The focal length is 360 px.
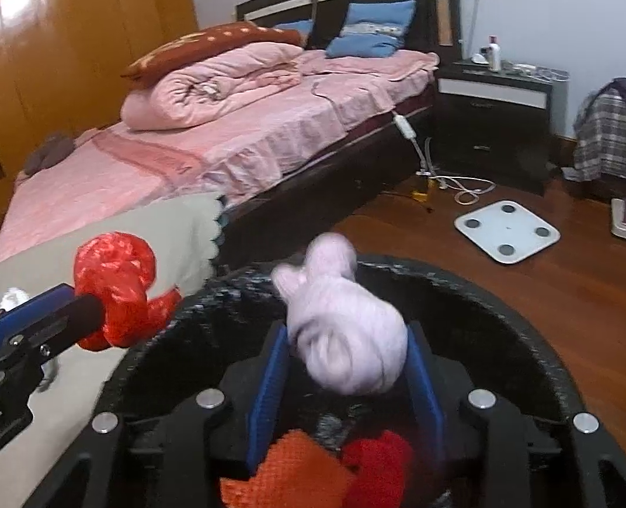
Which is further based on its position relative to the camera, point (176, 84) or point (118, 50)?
point (118, 50)

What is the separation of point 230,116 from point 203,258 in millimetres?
895

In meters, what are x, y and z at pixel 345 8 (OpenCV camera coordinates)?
(0.156, -1.410, 1.699)

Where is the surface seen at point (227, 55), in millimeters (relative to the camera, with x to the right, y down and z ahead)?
(-340, -747, 1183)

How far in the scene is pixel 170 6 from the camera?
270.0cm

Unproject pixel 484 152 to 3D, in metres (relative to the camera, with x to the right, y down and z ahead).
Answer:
(0.690, -0.412, 1.287)

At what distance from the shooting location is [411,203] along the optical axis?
1.344 m

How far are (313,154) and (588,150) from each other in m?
1.023

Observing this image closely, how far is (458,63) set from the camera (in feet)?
4.256

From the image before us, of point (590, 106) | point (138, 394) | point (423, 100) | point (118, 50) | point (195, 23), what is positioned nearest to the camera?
point (138, 394)

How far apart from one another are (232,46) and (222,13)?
2026 mm

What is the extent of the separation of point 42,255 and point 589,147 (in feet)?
5.320

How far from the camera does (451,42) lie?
4.543 feet

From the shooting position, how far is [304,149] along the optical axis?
1139 mm

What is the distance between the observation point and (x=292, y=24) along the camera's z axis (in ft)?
6.520

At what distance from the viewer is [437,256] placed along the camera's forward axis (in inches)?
42.05

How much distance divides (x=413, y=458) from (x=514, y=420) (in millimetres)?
282

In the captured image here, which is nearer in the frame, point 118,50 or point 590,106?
point 590,106

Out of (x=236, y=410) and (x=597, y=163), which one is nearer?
(x=236, y=410)

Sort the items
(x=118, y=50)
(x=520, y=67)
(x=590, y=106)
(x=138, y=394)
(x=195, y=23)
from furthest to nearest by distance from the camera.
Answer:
(x=195, y=23) → (x=118, y=50) → (x=520, y=67) → (x=590, y=106) → (x=138, y=394)

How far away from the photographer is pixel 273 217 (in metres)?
1.121

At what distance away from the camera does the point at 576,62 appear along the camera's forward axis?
103.4 cm

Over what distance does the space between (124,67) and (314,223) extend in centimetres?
282.8
